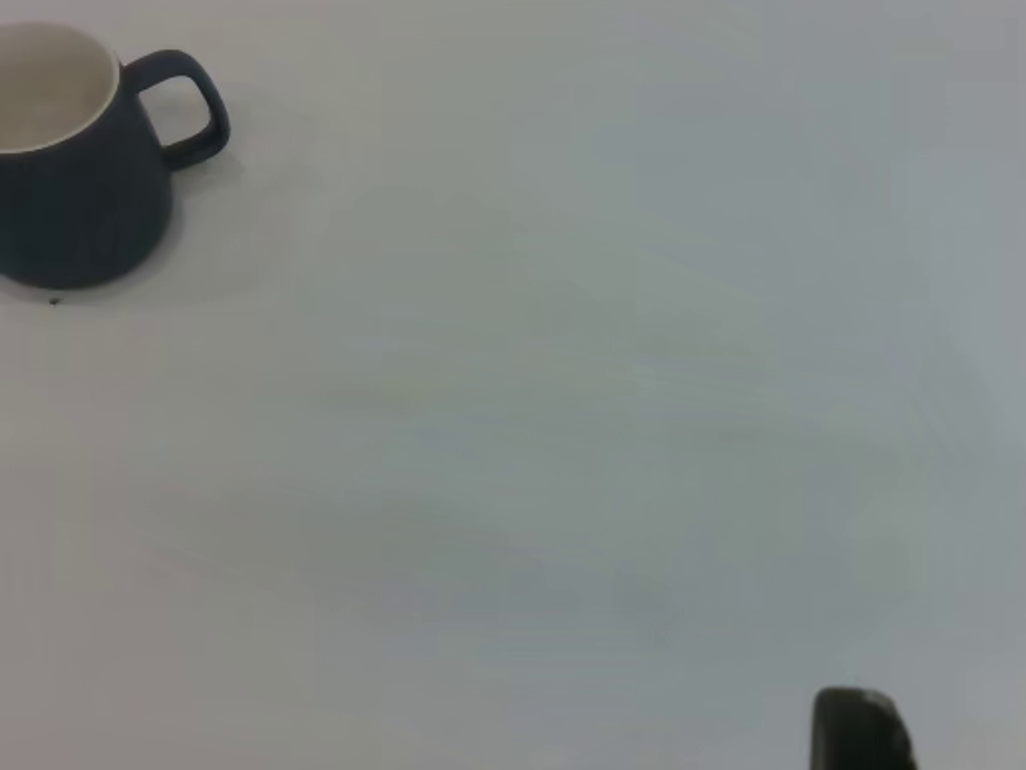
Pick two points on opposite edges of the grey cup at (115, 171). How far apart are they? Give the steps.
True span ≈ 9.8 cm
Edges: (115, 56), (115, 279)
Apparent span = 279 - 56 = 223 px
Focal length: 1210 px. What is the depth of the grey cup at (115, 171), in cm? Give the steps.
Distance = focal length * true span / apparent span = 1210 * 9.8 / 223 = 53.2 cm
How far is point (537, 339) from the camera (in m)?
0.551
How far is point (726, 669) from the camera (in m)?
0.480
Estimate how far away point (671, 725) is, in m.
0.467
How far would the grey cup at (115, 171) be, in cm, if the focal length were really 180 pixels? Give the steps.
Distance = focal length * true span / apparent span = 180 * 9.8 / 223 = 7.9 cm
